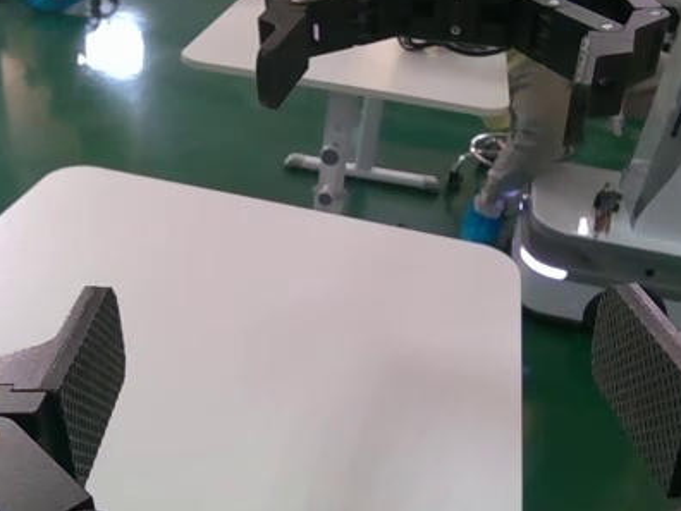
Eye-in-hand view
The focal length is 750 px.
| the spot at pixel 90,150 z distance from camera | 2.451 m |
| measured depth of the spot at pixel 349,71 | 1.368 m |
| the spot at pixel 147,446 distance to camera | 0.596 m |
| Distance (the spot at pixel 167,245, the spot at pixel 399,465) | 0.371 m |
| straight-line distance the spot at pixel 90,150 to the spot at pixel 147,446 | 2.038 m |
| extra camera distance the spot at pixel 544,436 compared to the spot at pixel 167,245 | 0.875 m |
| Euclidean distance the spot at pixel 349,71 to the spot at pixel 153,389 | 0.869 m |
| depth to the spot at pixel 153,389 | 0.648 m |
